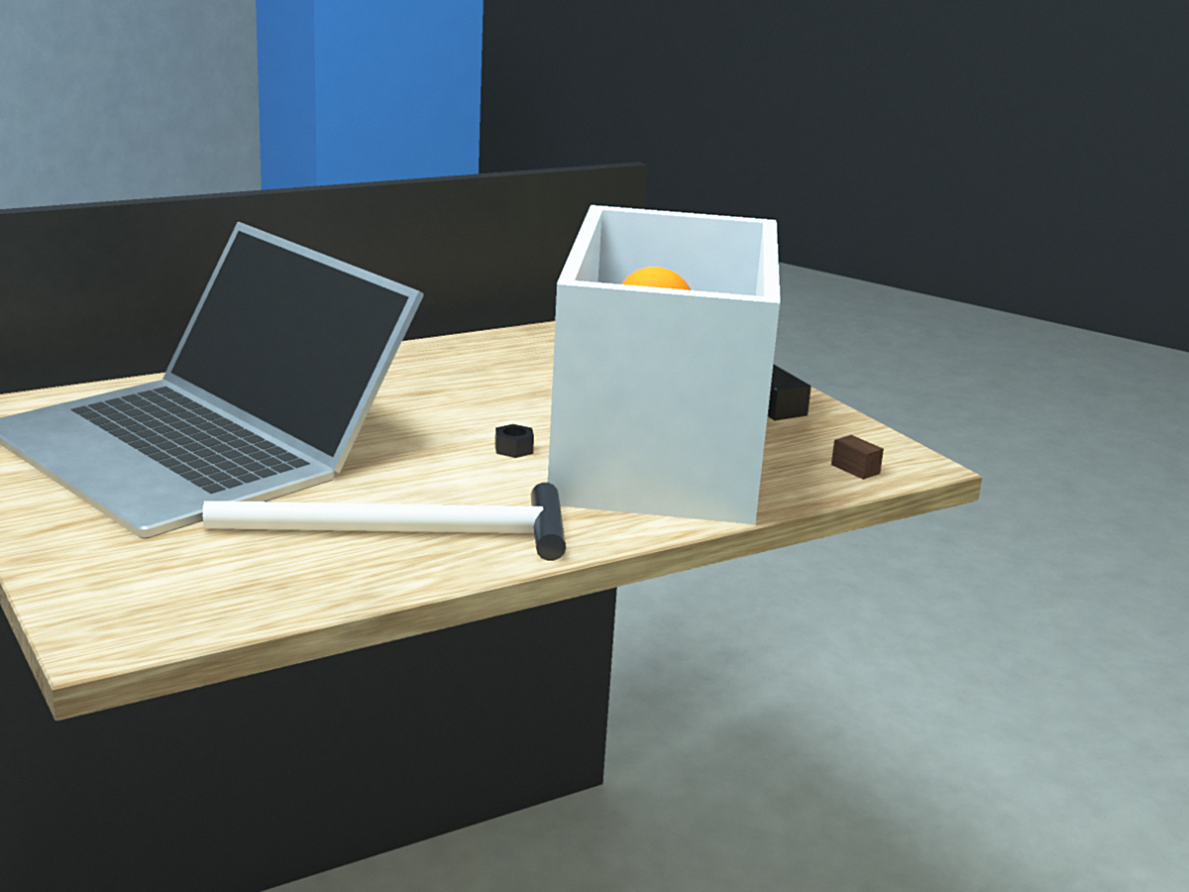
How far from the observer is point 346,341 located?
1.499 metres

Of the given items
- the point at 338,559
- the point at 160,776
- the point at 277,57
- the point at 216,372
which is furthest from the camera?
the point at 277,57

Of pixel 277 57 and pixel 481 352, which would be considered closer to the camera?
pixel 481 352

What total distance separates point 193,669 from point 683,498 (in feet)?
1.603

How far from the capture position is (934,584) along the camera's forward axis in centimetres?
313.1

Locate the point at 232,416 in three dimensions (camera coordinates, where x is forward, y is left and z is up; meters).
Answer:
(1.563, 0.377, 0.030)

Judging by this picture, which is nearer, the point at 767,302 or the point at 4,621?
the point at 767,302

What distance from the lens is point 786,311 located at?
4818 millimetres

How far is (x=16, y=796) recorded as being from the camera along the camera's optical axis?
188.1 cm

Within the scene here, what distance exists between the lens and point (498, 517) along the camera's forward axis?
1360mm

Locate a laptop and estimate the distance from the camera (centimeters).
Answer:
(232,392), 157.6 centimeters

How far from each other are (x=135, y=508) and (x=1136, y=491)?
2872 millimetres

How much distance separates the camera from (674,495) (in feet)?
4.658

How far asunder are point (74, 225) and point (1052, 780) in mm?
1772

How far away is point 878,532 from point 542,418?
1852 mm

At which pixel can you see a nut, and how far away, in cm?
[514, 440], 152.8 cm

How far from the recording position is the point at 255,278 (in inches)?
63.41

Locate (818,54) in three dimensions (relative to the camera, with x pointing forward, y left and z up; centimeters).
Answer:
(503.9, -75.3, 131.5)

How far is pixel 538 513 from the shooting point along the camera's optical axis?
136.4cm
